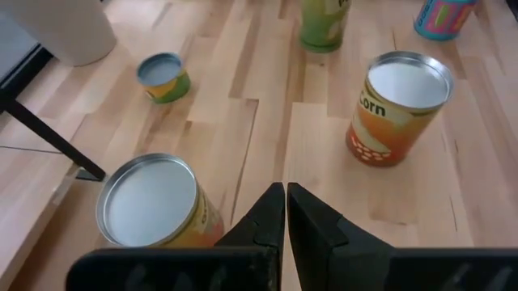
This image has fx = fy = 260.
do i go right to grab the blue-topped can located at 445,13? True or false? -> True
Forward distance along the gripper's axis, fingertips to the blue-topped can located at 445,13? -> 304 mm
